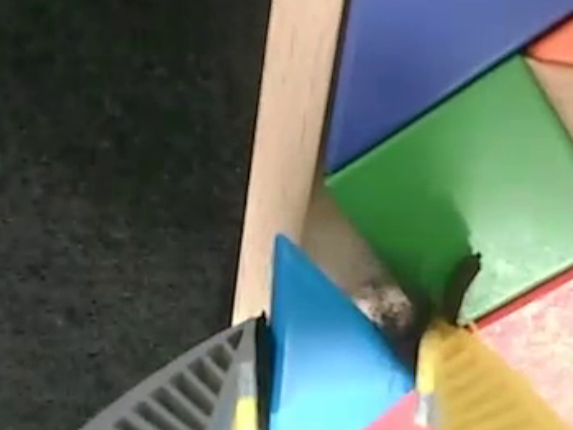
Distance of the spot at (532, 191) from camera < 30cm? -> Yep.
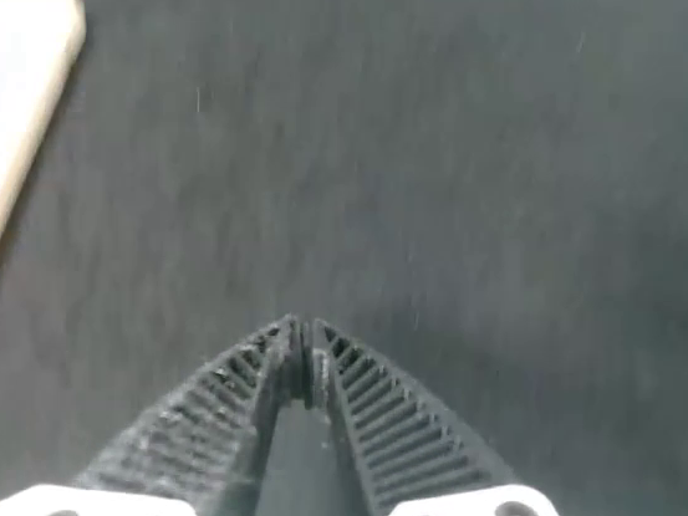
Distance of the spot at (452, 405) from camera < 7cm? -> Nope.
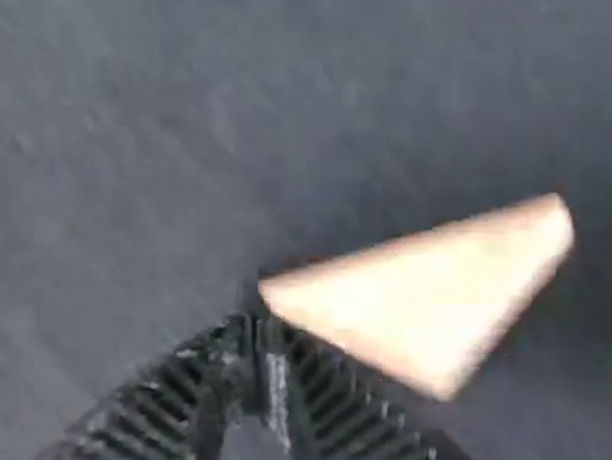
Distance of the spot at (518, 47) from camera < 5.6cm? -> Nope.
